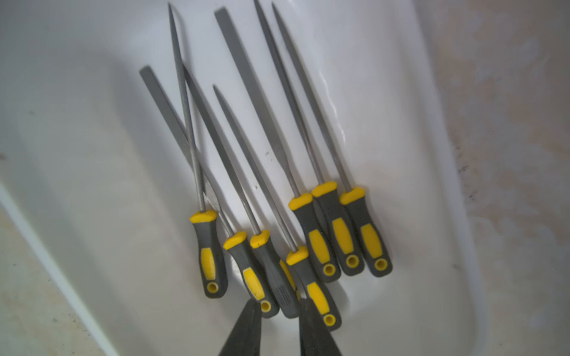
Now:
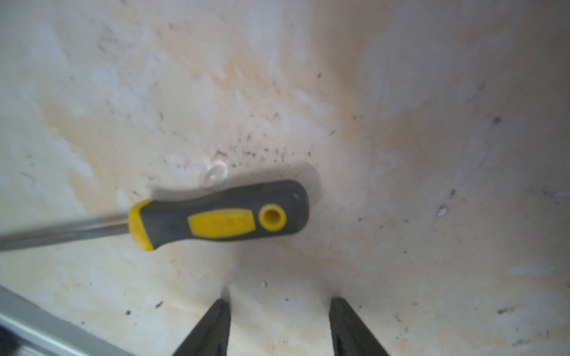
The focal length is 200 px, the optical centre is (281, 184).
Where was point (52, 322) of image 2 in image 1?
out of view
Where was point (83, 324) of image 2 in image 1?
out of view
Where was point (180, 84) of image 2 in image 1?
out of view
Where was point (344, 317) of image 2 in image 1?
on the gripper
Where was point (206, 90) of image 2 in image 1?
out of view
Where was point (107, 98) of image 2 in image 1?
out of view
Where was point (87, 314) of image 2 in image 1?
out of view
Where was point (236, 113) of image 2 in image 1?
out of view
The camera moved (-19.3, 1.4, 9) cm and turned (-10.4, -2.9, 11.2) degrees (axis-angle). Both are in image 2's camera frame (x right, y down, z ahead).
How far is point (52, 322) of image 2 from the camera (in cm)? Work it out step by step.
Same point in image 1: out of view, so can't triangulate
Depth by eye ≈ 9.9 cm
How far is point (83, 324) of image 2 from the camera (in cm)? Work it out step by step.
Same point in image 1: out of view, so can't triangulate
Depth by eye ≈ 9.9 cm
